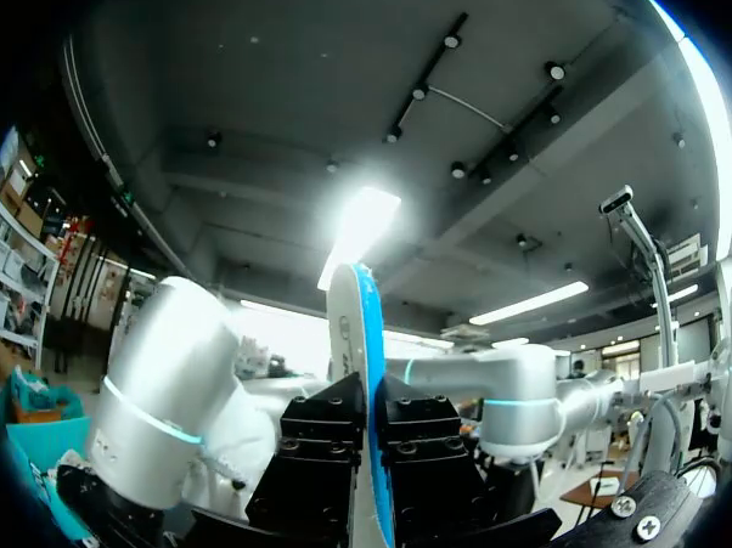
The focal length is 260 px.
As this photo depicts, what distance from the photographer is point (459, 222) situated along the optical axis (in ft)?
6.99

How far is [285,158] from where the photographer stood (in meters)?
2.14

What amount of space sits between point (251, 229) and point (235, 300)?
196.3 centimetres

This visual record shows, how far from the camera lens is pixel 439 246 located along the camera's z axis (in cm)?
254.4

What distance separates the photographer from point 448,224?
2300 millimetres

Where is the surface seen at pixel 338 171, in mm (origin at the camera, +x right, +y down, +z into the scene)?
(-252, -940, 2228)

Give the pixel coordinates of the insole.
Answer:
(359,351)

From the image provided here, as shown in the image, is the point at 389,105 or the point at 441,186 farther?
the point at 441,186

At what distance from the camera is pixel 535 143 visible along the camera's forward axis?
1.28 meters

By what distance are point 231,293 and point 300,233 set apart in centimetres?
215.8

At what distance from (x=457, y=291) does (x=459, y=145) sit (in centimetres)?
232.3

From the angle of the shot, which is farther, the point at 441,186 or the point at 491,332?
the point at 491,332

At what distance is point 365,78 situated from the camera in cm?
137.4

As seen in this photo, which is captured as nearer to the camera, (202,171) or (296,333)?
(202,171)

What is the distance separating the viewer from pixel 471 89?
1271 millimetres

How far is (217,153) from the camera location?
6.823ft

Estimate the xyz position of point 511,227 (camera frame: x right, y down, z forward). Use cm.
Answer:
(152.2, -49.9, 236.9)

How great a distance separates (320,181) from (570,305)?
4.57 meters
